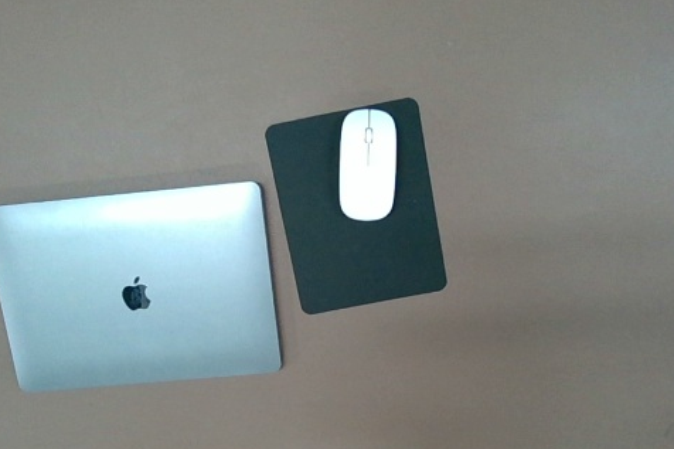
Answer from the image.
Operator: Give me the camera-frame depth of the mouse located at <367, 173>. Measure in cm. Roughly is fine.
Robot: It's about 57 centimeters away.
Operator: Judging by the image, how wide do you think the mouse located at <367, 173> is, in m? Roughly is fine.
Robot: Best guess: 0.06 meters.
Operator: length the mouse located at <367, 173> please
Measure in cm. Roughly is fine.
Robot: close to 11 centimeters
